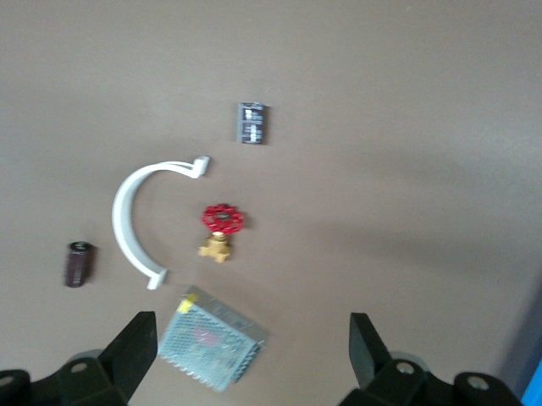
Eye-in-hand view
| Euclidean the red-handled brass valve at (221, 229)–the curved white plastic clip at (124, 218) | 15.3cm |
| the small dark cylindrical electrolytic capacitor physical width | 3.4cm |
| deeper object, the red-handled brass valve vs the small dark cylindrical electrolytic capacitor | the small dark cylindrical electrolytic capacitor |
